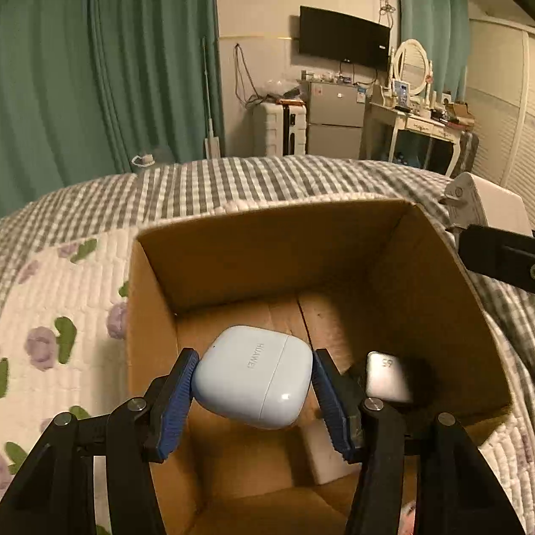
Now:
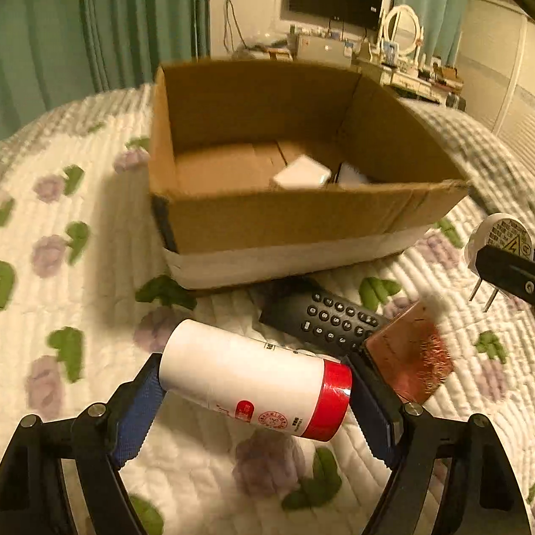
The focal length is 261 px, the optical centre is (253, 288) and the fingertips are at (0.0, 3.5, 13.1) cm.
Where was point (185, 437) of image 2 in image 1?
out of view
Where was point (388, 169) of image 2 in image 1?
[432, 340]
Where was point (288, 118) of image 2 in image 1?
[310, 266]
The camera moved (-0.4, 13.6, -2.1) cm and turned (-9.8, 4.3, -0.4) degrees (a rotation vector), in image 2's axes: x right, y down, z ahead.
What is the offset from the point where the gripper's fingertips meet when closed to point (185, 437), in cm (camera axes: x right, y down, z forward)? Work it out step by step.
In image 1: out of view, so can't triangulate
Depth ≈ 12.6 cm
Right of the camera ≈ -3.9 cm
Down from the camera ≈ 8.4 cm
From the fingertips = (right, down, depth) - fingertips = (-3.9, 8.4, 12.6) - (0.0, 3.5, 13.1) = (-3.9, 4.9, -0.5) cm
Would closing now pinch that exact spot? no
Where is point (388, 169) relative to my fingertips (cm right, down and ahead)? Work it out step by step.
In image 1: (432, 340)
Lens distortion: too large to triangulate
Depth ≈ 22.2 cm
Right of the camera ≈ 13.8 cm
Down from the camera ≈ -12.2 cm
From the fingertips = (right, down, depth) - fingertips = (13.8, -12.2, 22.2) - (0.0, 3.5, 13.1) = (13.8, -15.7, 9.1) cm
Would closing now pinch that exact spot? no
